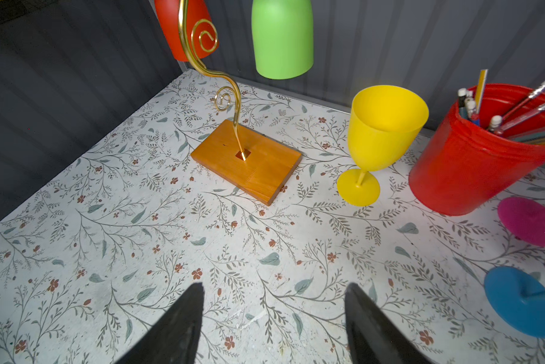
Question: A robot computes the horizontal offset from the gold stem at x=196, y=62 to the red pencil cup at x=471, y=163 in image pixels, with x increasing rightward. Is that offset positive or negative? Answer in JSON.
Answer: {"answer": "positive"}

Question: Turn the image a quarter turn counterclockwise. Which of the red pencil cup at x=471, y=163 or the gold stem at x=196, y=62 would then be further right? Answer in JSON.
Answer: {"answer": "the red pencil cup"}

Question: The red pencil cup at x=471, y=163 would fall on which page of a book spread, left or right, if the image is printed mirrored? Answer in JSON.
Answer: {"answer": "left"}

